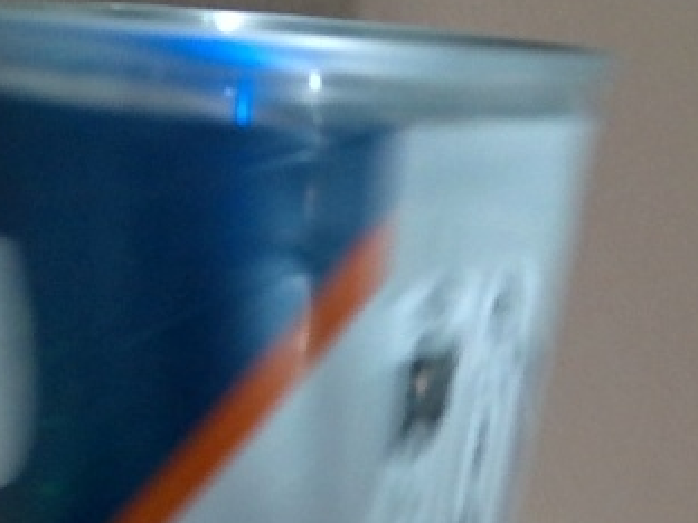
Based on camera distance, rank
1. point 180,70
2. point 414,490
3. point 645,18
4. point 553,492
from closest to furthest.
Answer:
1. point 180,70
2. point 414,490
3. point 645,18
4. point 553,492

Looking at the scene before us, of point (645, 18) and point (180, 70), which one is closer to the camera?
point (180, 70)

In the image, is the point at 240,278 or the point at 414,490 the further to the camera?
the point at 414,490

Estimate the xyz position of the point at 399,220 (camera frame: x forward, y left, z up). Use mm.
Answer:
(117, -7, 5)

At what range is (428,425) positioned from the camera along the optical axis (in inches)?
5.27

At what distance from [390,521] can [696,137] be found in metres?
0.121

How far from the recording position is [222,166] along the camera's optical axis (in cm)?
9.4

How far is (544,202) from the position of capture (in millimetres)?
166

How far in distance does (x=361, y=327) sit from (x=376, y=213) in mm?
14

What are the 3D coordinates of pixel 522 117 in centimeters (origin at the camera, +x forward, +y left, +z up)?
(15.5, -3.0, 2.4)

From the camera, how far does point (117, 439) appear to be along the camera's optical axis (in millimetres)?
96

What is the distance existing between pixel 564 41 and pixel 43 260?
0.122 meters

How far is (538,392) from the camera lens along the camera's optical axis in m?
0.183

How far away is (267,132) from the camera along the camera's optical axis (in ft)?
0.315

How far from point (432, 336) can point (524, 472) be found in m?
0.080

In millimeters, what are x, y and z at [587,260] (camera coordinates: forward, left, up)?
(193, -52, 0)

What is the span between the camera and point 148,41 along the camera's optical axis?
9.6 centimetres

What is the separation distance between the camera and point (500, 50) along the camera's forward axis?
0.170 m

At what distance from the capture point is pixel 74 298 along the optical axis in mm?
96

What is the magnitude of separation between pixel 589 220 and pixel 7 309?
0.130 m

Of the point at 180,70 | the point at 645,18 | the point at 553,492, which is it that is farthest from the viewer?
the point at 553,492

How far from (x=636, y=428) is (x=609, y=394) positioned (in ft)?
0.041

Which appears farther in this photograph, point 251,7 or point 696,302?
point 696,302
